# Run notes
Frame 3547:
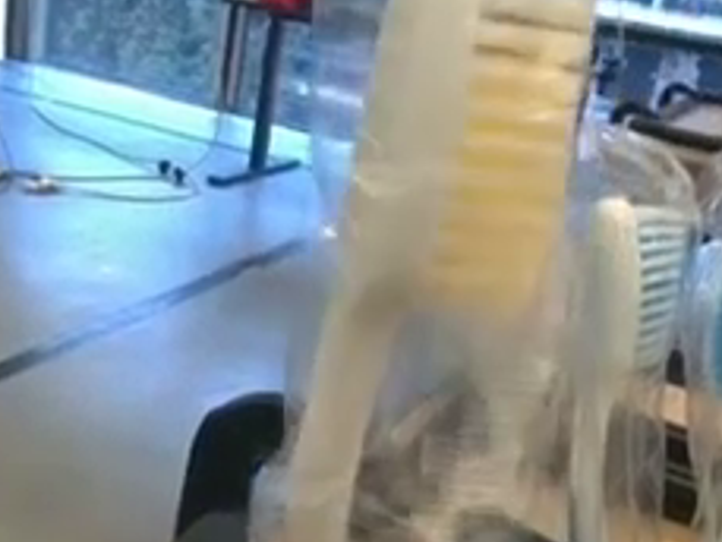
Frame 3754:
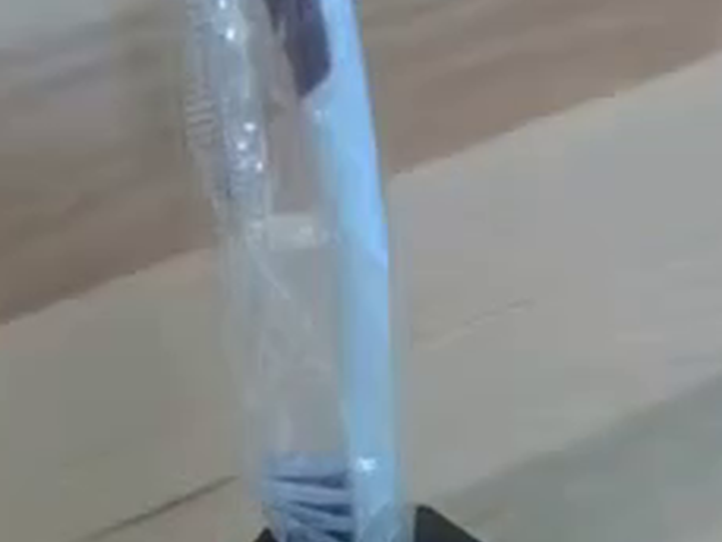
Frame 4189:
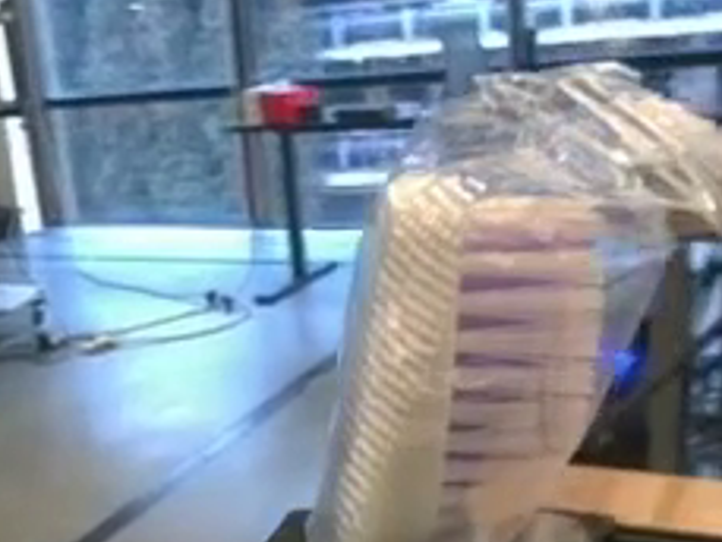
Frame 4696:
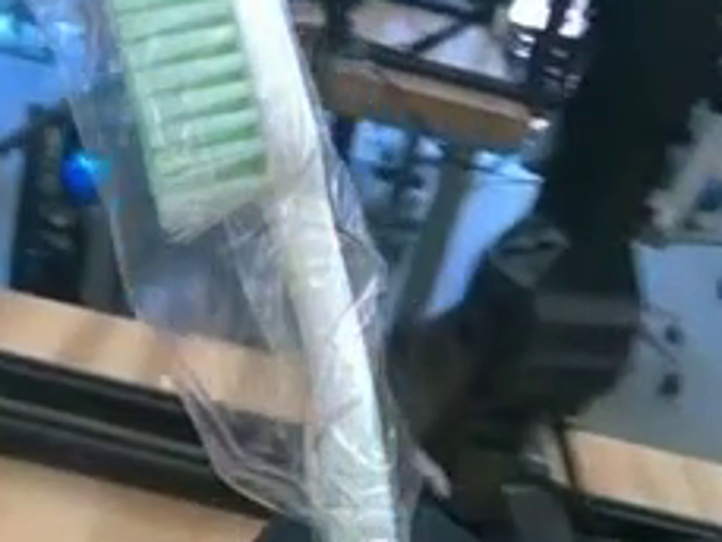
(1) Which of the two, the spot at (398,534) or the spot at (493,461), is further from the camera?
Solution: The spot at (493,461) is further.
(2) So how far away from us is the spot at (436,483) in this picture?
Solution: Close to 53cm.
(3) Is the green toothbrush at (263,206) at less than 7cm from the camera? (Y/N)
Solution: N
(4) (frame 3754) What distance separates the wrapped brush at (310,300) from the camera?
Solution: About 10cm.
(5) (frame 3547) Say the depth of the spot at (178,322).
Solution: Approximately 289cm.
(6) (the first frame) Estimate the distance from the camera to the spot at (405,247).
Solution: It's about 9cm away.
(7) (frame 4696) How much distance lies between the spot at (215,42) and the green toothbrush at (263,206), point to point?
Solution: roughly 2cm
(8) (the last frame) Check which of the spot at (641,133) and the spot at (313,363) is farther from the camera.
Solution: The spot at (641,133) is further.
